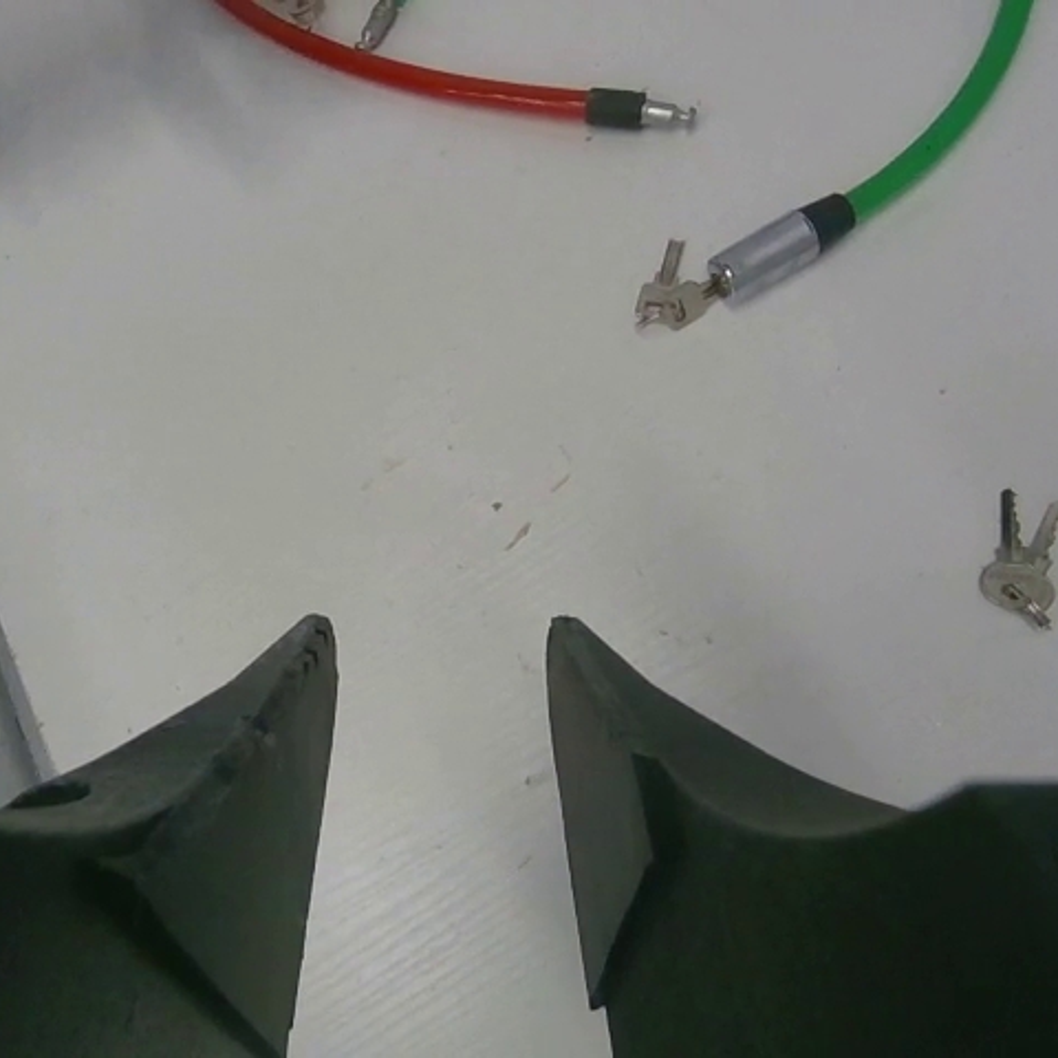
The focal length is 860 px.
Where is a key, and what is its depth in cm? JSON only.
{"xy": [671, 303], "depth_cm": 35.6}
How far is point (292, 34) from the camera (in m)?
0.451
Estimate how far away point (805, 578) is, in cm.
32.4
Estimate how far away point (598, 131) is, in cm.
39.8
